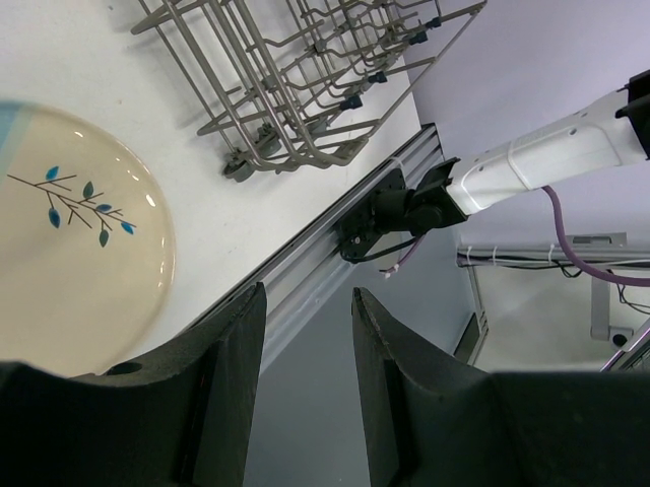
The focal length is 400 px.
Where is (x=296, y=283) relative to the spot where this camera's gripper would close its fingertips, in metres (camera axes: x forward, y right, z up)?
(0.339, -0.028, -0.028)

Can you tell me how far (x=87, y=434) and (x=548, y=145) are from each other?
0.452 meters

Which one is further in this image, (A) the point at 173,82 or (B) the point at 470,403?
(A) the point at 173,82

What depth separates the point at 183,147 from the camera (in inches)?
14.71

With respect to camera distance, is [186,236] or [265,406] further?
[265,406]

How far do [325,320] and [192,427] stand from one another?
466mm

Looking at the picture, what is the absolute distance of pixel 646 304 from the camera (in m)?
0.757

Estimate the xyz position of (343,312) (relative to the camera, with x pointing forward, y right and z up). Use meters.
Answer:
(0.562, 0.028, -0.094)

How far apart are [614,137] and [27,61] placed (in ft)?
1.584

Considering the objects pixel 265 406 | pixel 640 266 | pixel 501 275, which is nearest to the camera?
pixel 265 406

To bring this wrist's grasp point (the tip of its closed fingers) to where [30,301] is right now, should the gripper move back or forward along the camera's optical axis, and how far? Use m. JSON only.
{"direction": "forward", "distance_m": 0.125}

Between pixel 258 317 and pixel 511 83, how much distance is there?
71.7cm

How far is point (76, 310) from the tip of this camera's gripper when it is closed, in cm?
23.5

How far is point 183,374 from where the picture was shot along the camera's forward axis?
0.069 m

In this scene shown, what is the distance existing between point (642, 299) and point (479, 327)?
0.338 meters

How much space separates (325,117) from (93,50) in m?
0.209

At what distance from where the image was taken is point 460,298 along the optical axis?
0.900 meters

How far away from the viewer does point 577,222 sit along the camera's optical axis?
0.740 m

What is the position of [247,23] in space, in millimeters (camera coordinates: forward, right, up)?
(238, -46, 135)

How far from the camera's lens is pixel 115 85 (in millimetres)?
326

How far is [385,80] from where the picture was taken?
420 millimetres

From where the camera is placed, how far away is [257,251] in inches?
17.51

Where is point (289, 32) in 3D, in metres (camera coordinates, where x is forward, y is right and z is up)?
(0.478, -0.041, 0.258)

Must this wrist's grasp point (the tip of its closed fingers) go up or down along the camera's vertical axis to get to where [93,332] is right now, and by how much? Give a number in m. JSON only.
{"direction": "down", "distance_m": 0.049}

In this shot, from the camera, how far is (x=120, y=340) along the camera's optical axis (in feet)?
1.054

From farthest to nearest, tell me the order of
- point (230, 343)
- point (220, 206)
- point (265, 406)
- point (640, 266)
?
point (640, 266) → point (265, 406) → point (220, 206) → point (230, 343)
